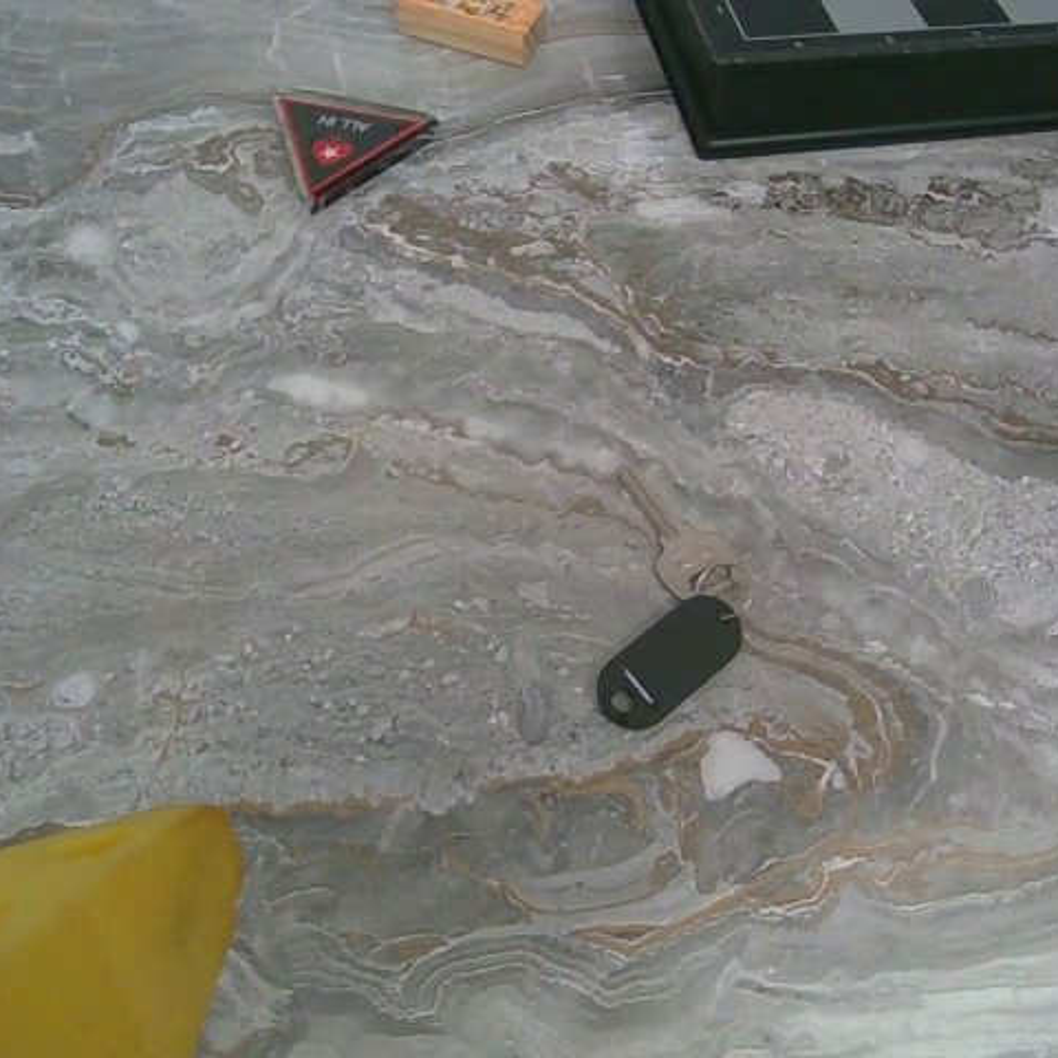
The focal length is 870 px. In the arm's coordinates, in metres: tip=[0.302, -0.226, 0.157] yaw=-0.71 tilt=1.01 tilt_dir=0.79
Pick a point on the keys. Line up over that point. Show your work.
Keys: pixel (675, 640)
Spot straight below the gripper: (604, 975)
Gap right in the picture ~ 0.017 m
Gap up in the picture ~ 0.086 m
Picture right, in the arm's axes = (cos(yaw), sin(yaw)) = (cos(-0.71), sin(-0.71)) = (0.758, -0.652)
Picture up, in the arm's axes = (-sin(yaw), cos(yaw)) = (0.652, 0.758)
Move = gap right * picture right + gap up * picture up = 0.017 * (0.758, -0.652) + 0.086 * (0.652, 0.758) = (0.069, 0.054) m
Target = tip + move = (0.302, -0.226) + (0.069, 0.054) = (0.371, -0.172) m
Distance to move = sqrt(0.069**2 + 0.054**2) = 0.088 m
Lined up before moving (within 0.02 m)? 0.088 >= 0.02, so no
